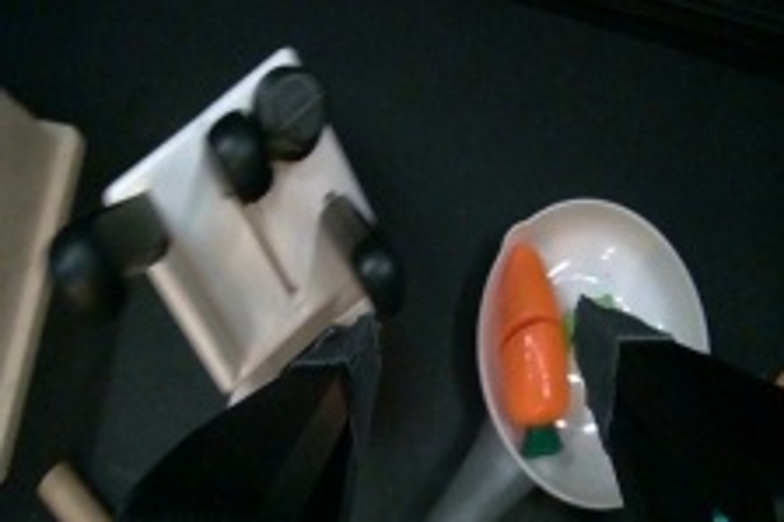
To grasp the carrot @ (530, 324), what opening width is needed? I'd estimate 3.0 centimetres.
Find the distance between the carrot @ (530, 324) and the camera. The depth is 25.8 centimetres.
